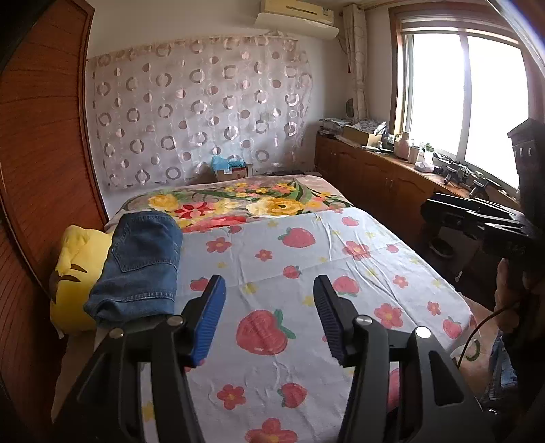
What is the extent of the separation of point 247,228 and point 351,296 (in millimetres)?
286

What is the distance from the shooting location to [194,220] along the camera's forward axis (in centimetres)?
105.7

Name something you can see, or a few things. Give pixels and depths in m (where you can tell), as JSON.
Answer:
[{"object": "sheer curtain", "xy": [191, 112], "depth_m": 1.659}, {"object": "bed", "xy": [358, 245], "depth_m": 0.454}, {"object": "low wooden cabinet", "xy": [374, 177], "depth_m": 1.564}, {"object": "air conditioner", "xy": [296, 17]}, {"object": "bright window", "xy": [459, 102]}]

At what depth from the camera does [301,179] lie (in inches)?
61.90

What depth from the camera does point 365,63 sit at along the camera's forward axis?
60.53 inches

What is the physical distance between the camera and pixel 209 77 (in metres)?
1.531

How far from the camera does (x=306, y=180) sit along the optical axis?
155.0cm

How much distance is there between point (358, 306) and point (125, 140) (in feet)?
7.166

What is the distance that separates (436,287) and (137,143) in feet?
7.434

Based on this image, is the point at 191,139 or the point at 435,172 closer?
the point at 435,172

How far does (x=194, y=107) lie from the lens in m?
1.642

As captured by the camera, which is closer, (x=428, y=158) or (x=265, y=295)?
(x=265, y=295)

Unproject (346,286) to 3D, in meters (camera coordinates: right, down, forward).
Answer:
(0.136, 0.109, 0.352)

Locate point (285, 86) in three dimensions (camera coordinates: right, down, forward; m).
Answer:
(0.153, -1.426, 1.789)

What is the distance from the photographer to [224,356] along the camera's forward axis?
0.238m

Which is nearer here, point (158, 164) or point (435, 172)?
point (435, 172)

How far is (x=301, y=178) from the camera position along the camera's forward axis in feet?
5.198

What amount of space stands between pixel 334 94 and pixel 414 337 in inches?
102.54
